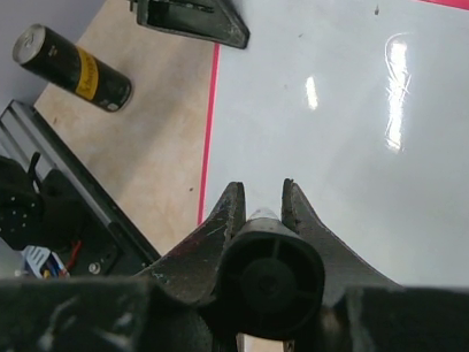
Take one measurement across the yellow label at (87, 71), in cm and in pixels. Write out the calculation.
Real span: about 5.7 cm
Edges: (87, 98), (88, 53)
Apparent span = sqrt((88 - 87)^2 + (98 - 53)^2) = 45 px
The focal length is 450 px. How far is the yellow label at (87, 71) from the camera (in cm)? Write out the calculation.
Distance = focal length * real span / apparent span = 450 * 5.7 / 45 = 57.0 cm
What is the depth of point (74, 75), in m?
0.549
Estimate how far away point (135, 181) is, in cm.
57.2
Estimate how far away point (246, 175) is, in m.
0.386
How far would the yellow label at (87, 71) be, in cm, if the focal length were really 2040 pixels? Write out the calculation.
Distance = focal length * real span / apparent span = 2040 * 5.7 / 45 = 258.4 cm
